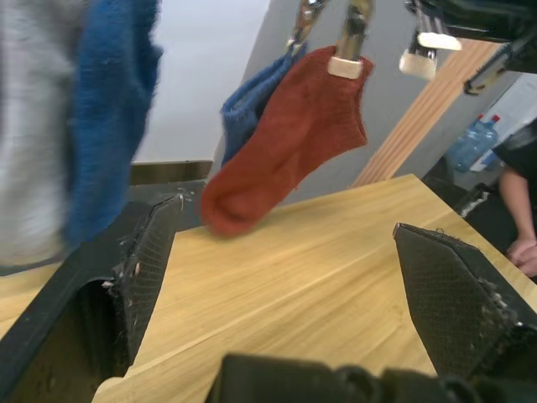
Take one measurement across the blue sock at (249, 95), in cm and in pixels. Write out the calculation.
Real span ≈ 2.7 cm
Opposite edges: (239, 88), (265, 106)
Apparent span = √((265 - 239)² + (106 - 88)²) = 32 px
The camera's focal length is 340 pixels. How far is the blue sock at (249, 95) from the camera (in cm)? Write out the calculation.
Depth = focal length · real span / apparent span = 340 · 2.7 / 32 = 28.7 cm
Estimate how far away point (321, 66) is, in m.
0.25
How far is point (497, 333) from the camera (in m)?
0.06
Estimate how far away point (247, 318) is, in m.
0.28
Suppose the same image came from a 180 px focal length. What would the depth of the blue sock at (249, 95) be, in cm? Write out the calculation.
Depth = focal length · real span / apparent span = 180 · 2.7 / 32 = 15.2 cm
